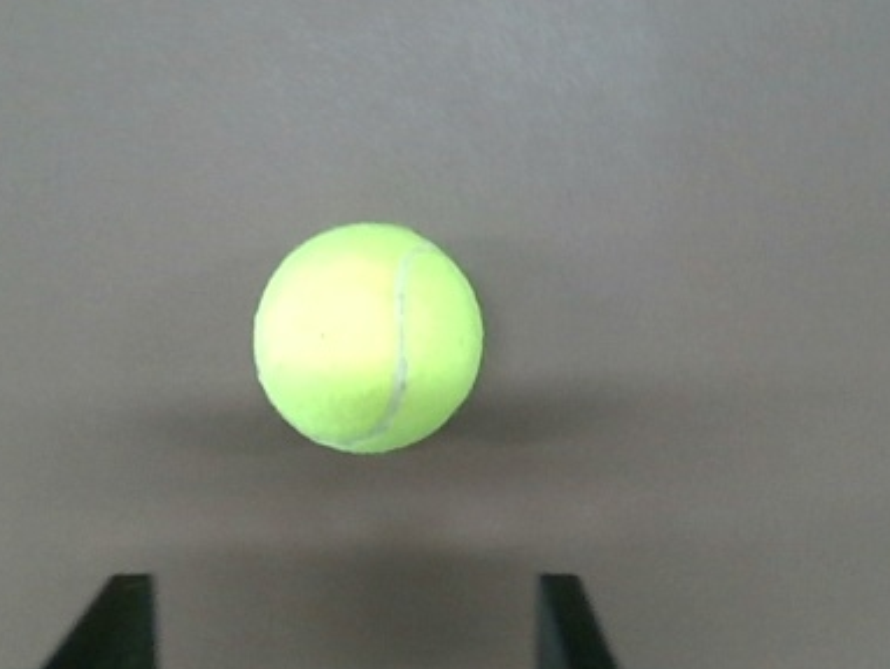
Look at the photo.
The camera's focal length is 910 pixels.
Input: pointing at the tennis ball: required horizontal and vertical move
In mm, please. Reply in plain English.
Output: Jog 2 mm right and 43 mm up.
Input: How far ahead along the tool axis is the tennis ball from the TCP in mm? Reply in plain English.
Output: 81 mm more.
